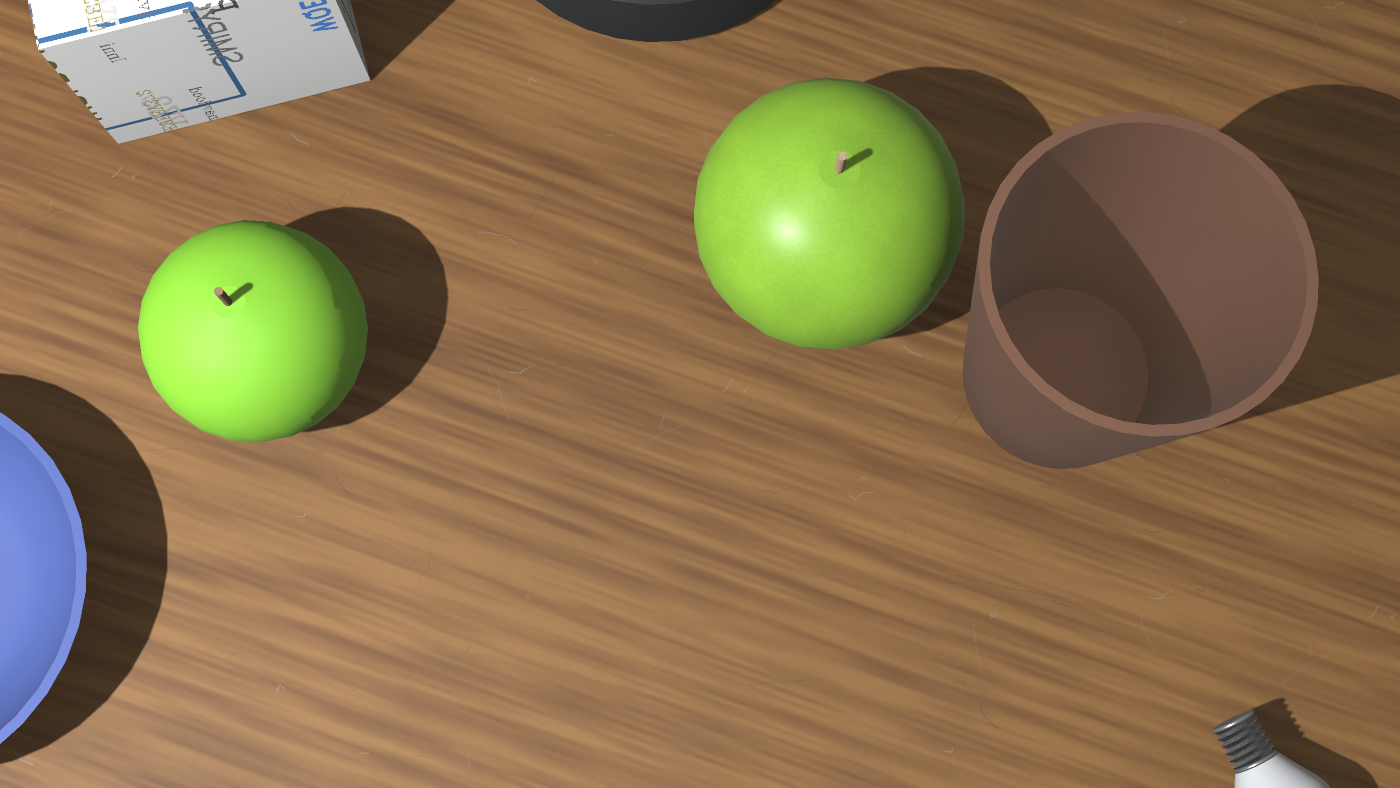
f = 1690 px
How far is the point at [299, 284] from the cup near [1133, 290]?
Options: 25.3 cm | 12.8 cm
25.3 cm
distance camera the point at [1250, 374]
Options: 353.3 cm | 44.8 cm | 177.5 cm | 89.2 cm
44.8 cm
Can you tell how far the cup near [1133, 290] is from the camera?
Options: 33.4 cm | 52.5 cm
52.5 cm
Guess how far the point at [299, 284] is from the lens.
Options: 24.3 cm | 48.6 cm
48.6 cm
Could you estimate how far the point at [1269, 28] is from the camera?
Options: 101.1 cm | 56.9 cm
56.9 cm
